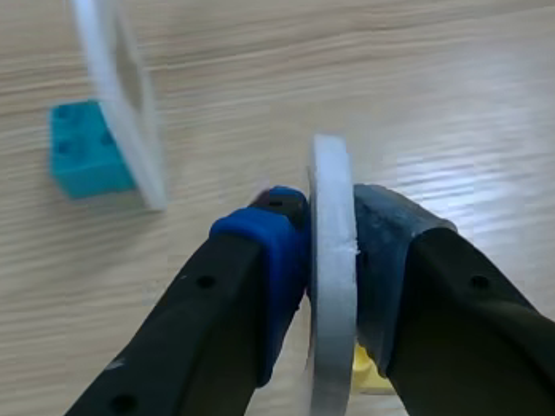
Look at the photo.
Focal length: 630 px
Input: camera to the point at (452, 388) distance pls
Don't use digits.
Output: nine centimetres
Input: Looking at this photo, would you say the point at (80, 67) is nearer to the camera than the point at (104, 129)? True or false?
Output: false
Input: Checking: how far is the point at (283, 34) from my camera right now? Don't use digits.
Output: twenty-nine centimetres
